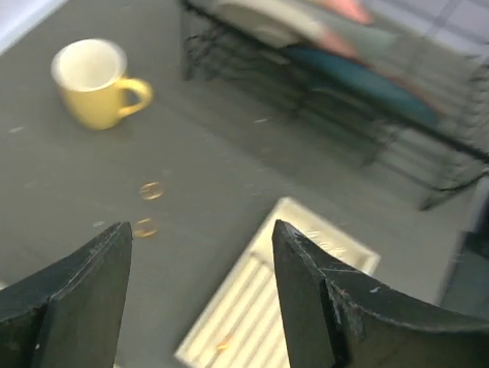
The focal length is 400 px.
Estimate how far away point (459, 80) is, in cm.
65.3
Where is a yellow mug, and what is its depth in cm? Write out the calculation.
Location: (90, 66)
Edges: (76, 41), (121, 118)
Size in the image = √((121 - 76)² + (118 - 41)²) = 89 px
Actual size ≈ 11.3 cm
Distance from the camera = focal length · actual size / size in the image = 400 · 11.3 / 89 = 50.8 cm
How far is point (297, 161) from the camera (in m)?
0.57
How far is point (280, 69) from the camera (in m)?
0.64
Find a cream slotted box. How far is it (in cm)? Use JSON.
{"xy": [234, 345], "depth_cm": 44.1}
